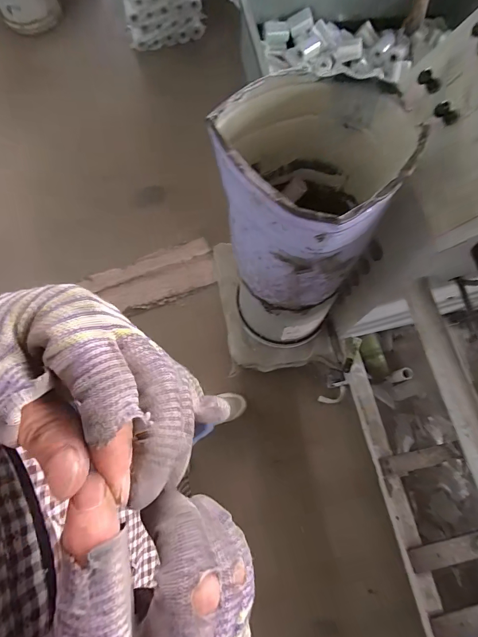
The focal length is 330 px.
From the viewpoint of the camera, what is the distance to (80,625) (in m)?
0.11

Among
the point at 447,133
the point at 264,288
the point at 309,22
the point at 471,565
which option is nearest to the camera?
the point at 447,133

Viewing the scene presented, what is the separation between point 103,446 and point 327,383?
121.5cm

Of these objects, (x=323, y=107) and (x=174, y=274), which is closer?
(x=323, y=107)

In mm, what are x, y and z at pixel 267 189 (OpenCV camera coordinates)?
(39, -176, 449)

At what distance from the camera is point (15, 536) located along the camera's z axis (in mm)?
178

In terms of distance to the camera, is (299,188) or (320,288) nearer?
(320,288)

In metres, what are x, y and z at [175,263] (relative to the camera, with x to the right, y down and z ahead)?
(-0.269, -0.235, 1.415)

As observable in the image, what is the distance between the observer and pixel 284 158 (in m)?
0.67

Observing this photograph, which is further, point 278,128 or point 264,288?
point 264,288

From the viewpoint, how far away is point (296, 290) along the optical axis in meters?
0.67

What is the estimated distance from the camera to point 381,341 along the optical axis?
3.996ft

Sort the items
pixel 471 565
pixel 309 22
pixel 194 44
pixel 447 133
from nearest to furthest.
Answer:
pixel 447 133 < pixel 471 565 < pixel 309 22 < pixel 194 44

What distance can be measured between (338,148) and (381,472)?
948 millimetres

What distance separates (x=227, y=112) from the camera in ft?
1.67

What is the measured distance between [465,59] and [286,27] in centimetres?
135.7

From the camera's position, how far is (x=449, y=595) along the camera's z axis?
1063mm

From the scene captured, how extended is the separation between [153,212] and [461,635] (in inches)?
77.66

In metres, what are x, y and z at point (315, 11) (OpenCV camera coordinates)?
(0.355, -1.416, 1.495)

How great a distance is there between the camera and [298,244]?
493 millimetres

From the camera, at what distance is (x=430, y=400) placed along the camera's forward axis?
125.3 cm

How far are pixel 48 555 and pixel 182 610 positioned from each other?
0.12 meters

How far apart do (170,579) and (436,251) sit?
594 millimetres
